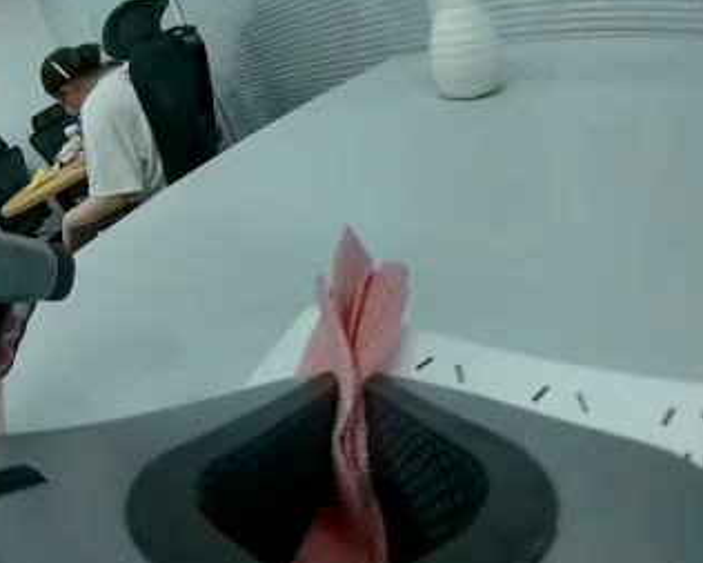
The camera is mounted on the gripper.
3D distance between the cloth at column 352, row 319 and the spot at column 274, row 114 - 1410 mm
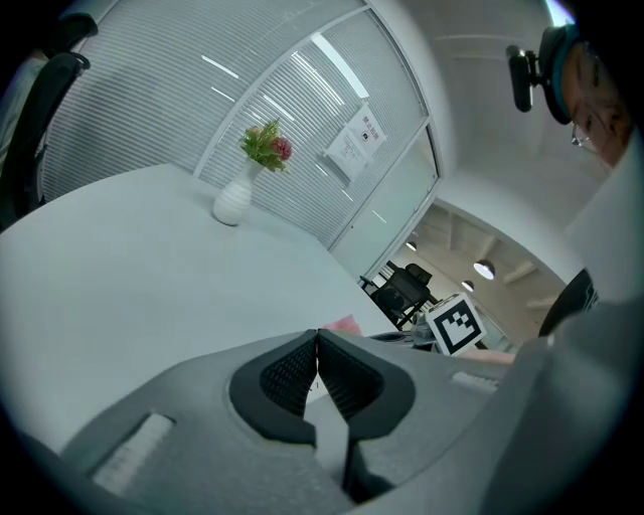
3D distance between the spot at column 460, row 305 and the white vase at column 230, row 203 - 542 mm
